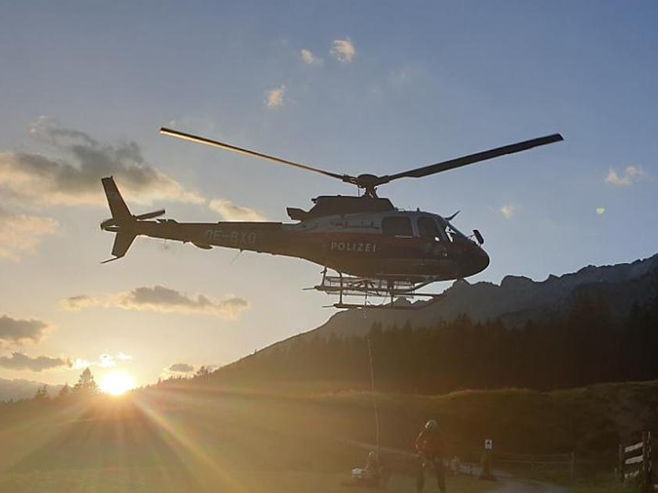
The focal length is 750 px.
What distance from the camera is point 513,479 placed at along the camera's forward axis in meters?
44.5

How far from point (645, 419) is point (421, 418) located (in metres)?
20.8

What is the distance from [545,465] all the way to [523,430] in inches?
758

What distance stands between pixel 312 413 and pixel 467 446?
1764 cm

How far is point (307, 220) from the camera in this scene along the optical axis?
33161 millimetres

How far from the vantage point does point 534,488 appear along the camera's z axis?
35.8 meters

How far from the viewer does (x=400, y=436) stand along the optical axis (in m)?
68.4

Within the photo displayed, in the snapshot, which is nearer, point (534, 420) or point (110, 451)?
point (110, 451)

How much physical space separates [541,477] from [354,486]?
1725 cm

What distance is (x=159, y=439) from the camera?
5765cm

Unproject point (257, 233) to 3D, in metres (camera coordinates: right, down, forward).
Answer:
(-3.15, -0.57, 33.53)

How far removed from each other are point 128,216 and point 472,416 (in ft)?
151

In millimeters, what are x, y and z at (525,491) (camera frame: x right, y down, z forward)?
(8949, 11153, 33879)

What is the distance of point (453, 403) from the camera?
250ft

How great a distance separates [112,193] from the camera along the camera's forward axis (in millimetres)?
36769

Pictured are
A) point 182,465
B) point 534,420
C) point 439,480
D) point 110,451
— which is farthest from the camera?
point 534,420

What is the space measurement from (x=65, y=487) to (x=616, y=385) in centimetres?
5917

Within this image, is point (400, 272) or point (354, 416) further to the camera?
point (354, 416)

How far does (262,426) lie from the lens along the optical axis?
66.0m

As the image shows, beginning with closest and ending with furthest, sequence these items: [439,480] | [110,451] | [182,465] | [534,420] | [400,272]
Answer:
1. [439,480]
2. [400,272]
3. [182,465]
4. [110,451]
5. [534,420]

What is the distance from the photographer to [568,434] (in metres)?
65.8

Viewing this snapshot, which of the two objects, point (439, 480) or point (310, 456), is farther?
point (310, 456)

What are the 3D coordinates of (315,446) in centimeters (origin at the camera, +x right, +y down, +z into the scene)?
(-101, 1551, 5855)
